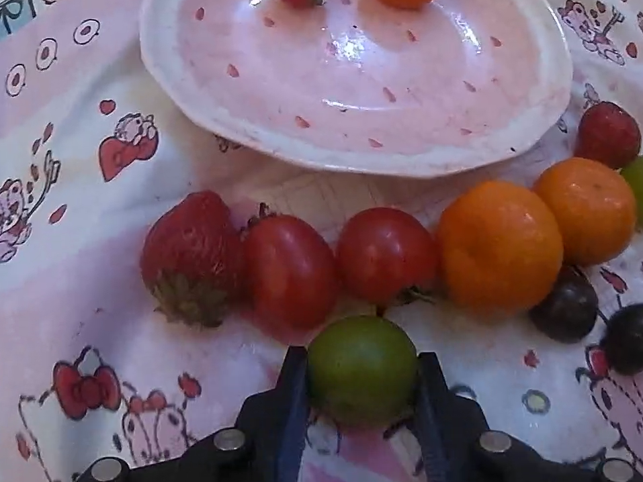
Would a 73 millimeters slot accommodate the held fruit widthwise? Yep.
Of the plate and the held fruit, which sits deeper in the scene? The plate.
